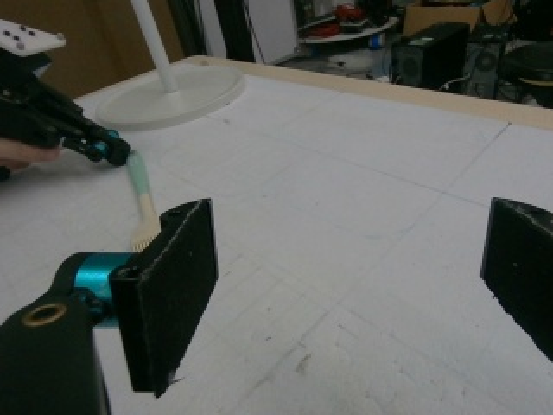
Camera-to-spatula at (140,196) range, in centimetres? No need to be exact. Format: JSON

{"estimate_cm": 34}

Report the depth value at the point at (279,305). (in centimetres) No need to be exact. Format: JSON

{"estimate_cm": 22}

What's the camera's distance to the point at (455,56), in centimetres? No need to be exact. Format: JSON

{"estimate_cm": 158}

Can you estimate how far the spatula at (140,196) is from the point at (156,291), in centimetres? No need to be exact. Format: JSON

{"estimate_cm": 29}

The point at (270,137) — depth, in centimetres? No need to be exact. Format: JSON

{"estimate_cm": 39}

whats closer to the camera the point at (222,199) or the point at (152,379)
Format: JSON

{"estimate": "point at (152,379)"}

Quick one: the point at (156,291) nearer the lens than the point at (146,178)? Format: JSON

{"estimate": true}

